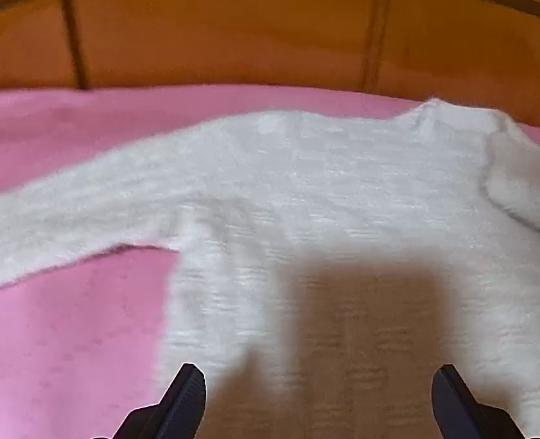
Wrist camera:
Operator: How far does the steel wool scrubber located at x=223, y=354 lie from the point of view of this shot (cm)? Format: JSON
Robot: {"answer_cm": null}
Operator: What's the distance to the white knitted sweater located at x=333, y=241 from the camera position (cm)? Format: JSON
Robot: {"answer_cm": 23.6}
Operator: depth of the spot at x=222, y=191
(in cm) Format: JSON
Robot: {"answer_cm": 27.1}
